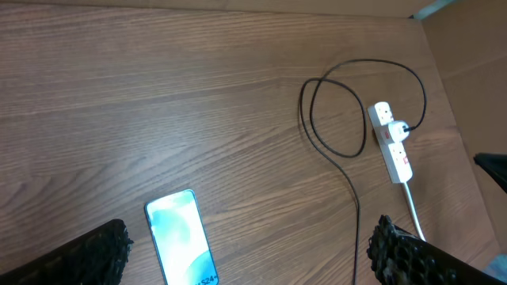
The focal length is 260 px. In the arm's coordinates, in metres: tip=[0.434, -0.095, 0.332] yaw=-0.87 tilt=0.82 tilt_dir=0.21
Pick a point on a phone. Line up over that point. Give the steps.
Phone: pixel (182, 246)
Going straight down, the gripper lands at: (152, 212)
Gap right in the image ≈ 0.049 m
Gap up in the image ≈ -0.050 m
Image right, in the arm's axes = (cos(yaw), sin(yaw)) = (cos(-0.87), sin(-0.87)) = (0.645, -0.764)
Image up, in the arm's axes = (-sin(yaw), cos(yaw)) = (0.764, 0.645)
Move = gap right · image right + gap up · image up = 0.049 · (0.645, -0.764) + (-0.050) · (0.764, 0.645) = (-0.007, -0.070) m
Goal = tip + move = (0.434, -0.095) + (-0.007, -0.070) = (0.427, -0.165) m
Distance to move = √((-0.007)² + (-0.070)²) = 0.070 m
Lined up before the move (within 0.02 m)? 0.070 ≥ 0.02, so no
